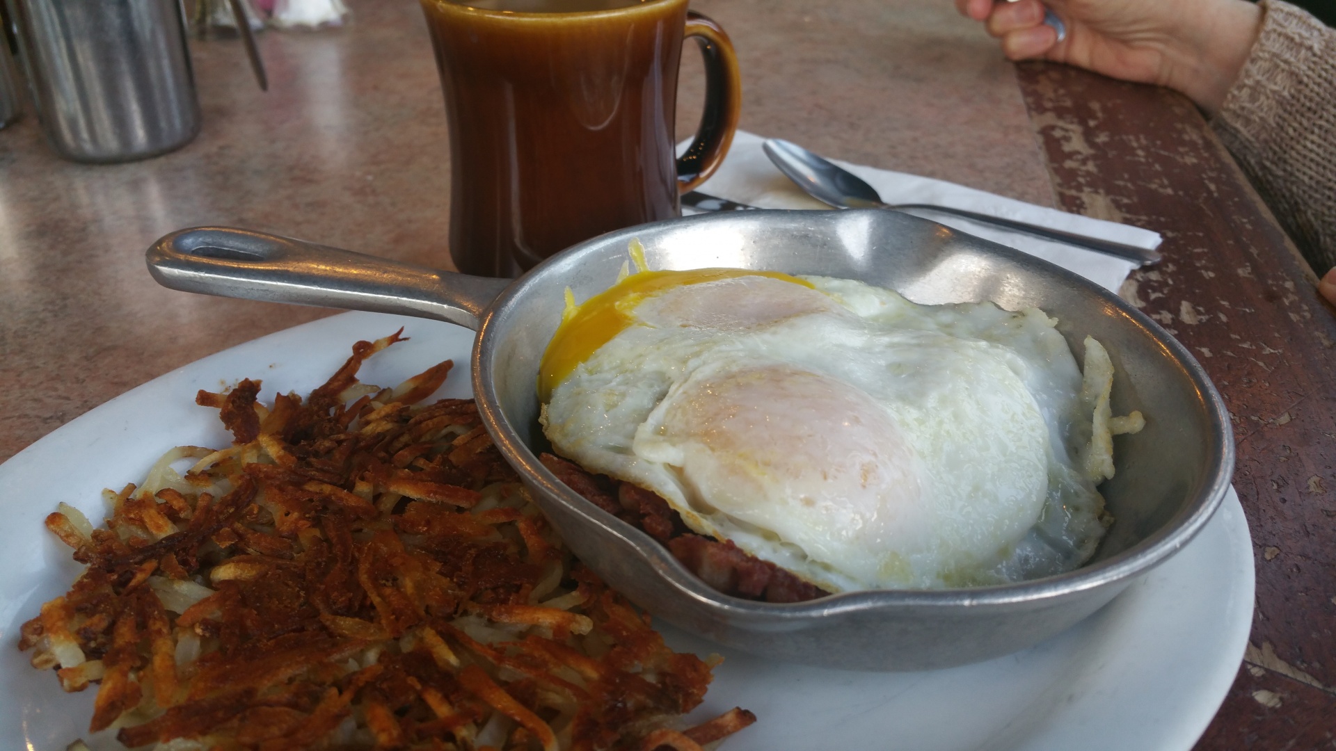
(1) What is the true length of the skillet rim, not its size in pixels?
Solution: 14.1 centimetres.
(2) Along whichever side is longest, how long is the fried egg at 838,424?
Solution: 13.1 centimetres.
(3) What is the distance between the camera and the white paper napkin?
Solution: 46.9 centimetres.
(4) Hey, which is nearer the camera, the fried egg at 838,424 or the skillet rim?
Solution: The skillet rim.
